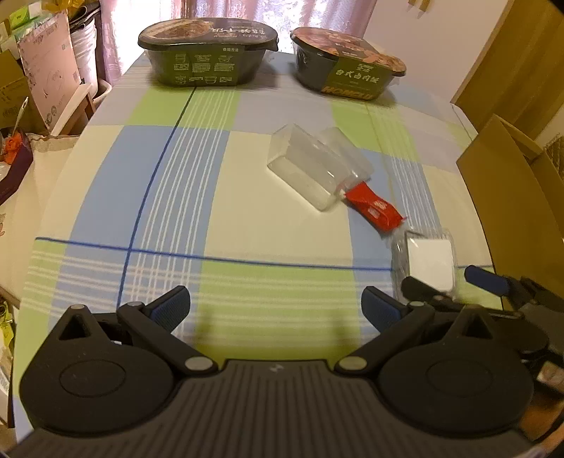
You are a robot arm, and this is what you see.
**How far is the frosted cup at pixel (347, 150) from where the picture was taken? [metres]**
0.333 metres

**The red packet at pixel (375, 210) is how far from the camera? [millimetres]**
277 millimetres

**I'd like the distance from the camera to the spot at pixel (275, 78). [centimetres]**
41.2 centimetres

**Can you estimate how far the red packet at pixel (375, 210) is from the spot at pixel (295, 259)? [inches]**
4.1 inches

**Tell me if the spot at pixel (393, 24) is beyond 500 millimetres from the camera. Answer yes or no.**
Yes

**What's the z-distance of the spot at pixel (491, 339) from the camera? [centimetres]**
6.0 centimetres

